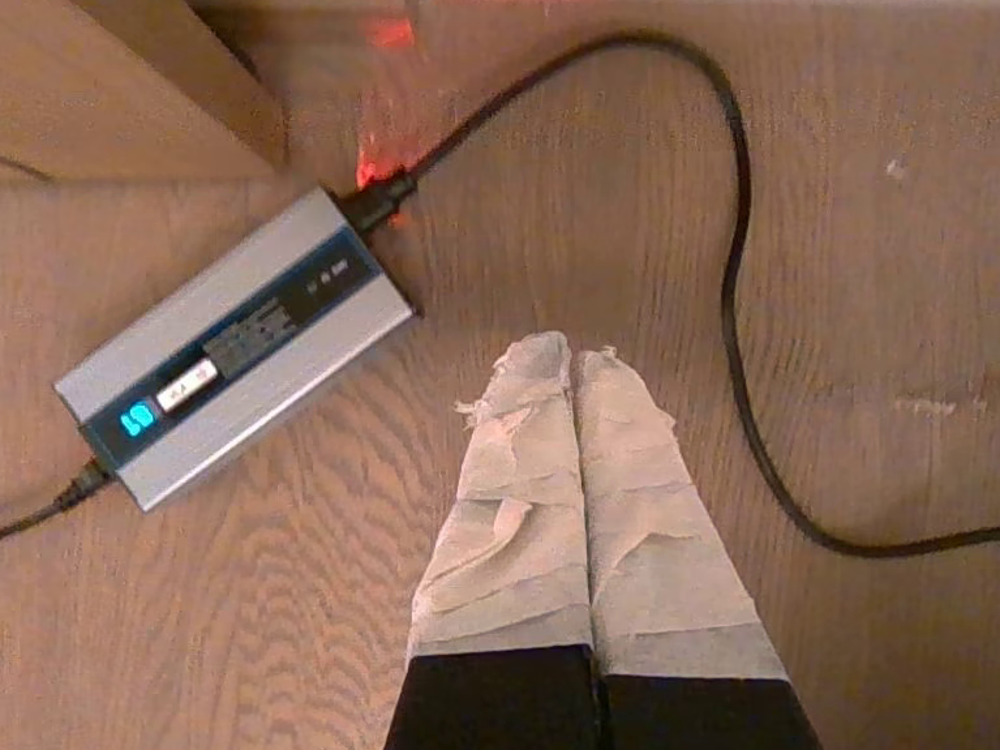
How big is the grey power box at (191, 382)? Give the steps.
Physical span: about 21.0 cm
Opposite edges: (96, 454), (367, 250)
Span in pixels = sqrt((367 - 96)^2 + (454 - 250)^2) = 339 px
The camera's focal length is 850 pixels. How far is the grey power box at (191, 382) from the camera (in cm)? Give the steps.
Distance = focal length * physical span / span in pixels = 850 * 21.0 / 339 = 52.7 cm
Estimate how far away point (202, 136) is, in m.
0.453
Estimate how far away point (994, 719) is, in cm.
56.7
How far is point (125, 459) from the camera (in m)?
0.525
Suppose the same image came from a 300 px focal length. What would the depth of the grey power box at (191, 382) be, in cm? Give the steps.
Distance = focal length * physical span / span in pixels = 300 * 21.0 / 339 = 18.6 cm
